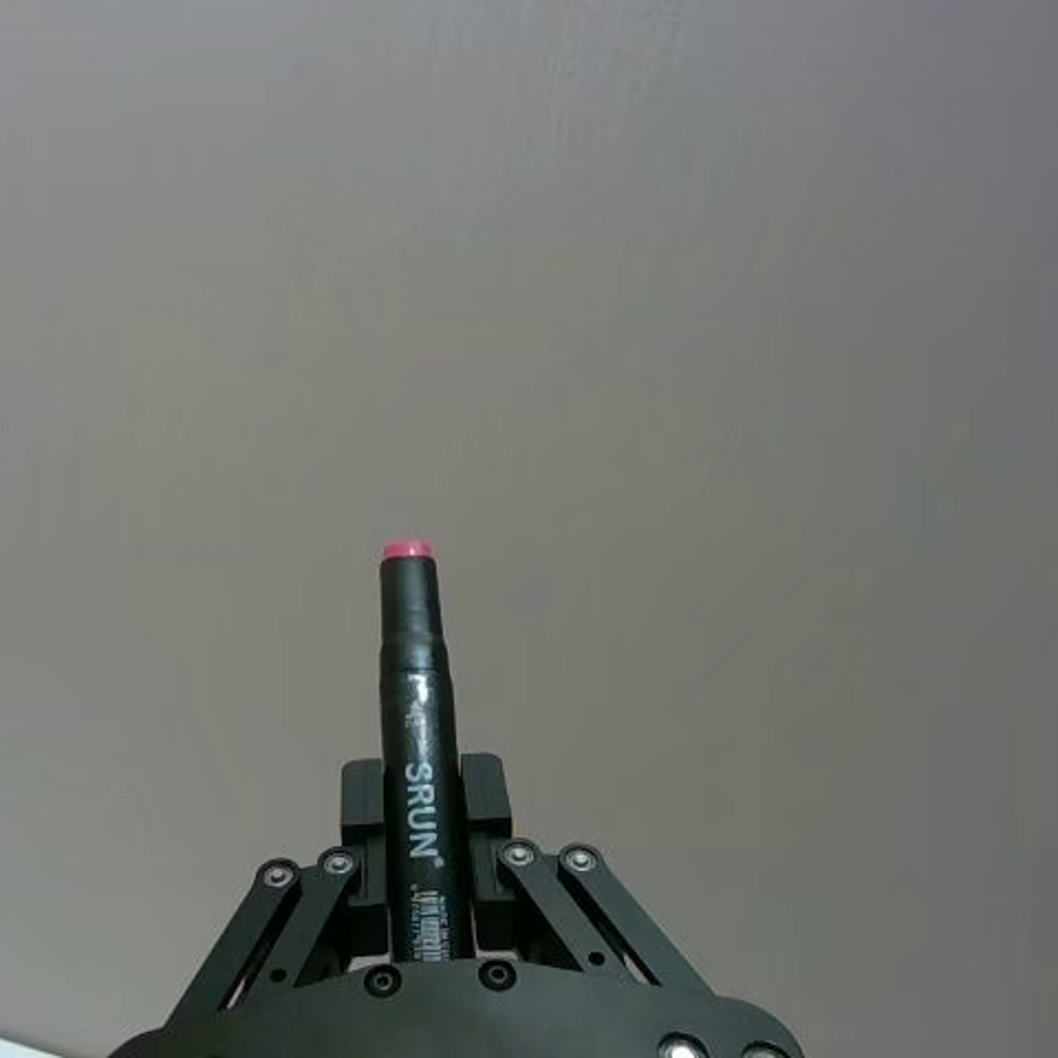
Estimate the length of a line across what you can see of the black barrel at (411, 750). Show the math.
Real span ≈ 1.3 cm
Edges: (382, 752), (456, 749)
Apparent span = √((456 - 382)² + (752 - 749)²) = 74 px
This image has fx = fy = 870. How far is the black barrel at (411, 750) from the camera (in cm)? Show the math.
Depth = focal length × real span / apparent span = 870 × 1.3 / 74 = 15.3 cm
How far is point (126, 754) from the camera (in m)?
0.324
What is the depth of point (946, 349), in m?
0.248
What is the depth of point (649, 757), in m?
0.286
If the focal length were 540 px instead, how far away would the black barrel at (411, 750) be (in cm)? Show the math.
Depth = focal length × real span / apparent span = 540 × 1.3 / 74 = 9.5 cm
